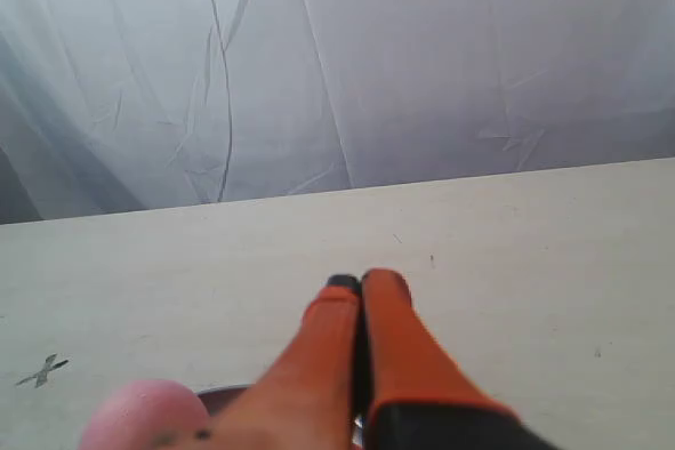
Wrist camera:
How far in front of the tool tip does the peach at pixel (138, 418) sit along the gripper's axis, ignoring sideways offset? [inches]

5.9

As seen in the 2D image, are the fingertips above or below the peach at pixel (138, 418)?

above

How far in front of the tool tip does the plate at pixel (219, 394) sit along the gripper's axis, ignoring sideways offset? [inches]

9.4

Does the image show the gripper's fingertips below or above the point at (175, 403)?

above

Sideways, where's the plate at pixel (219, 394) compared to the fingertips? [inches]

4.1 to the left

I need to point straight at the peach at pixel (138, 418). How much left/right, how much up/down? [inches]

4.9 to the left, 6.9 down

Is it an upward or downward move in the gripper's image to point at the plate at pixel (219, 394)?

down

